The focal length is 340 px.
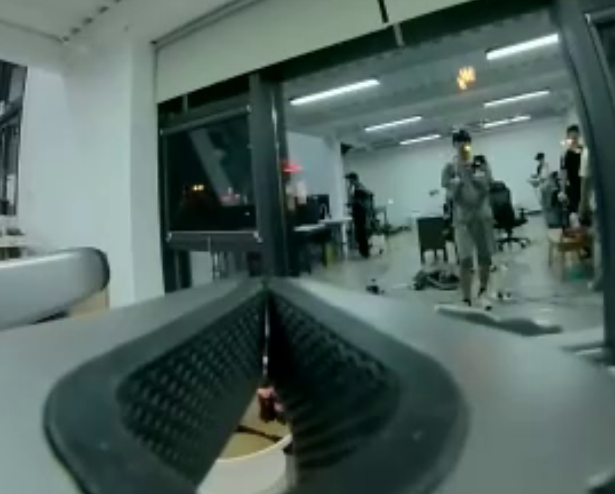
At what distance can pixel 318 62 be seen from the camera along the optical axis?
1746 mm

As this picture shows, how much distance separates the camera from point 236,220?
2036mm

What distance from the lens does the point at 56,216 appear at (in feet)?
8.562

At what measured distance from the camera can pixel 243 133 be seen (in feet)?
6.203

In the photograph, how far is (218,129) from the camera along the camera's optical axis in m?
1.975

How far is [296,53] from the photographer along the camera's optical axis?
1520mm

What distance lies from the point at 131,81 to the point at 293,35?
119.6cm

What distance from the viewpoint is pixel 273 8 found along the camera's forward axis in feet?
4.976

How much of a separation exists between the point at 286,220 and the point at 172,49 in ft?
4.561

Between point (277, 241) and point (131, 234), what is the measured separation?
958 mm

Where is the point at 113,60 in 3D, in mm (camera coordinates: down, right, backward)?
(-1246, -1413, -1962)

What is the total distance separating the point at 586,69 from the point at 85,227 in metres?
3.110

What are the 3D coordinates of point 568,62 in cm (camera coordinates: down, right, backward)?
(-68.6, 116.7, -116.5)

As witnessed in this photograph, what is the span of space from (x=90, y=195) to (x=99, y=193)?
5.60 inches

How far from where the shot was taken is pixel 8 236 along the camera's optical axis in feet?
7.530

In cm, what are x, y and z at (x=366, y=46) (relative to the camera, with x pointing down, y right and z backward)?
(-103.6, 34.4, -160.5)

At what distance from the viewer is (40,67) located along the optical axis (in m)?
2.148
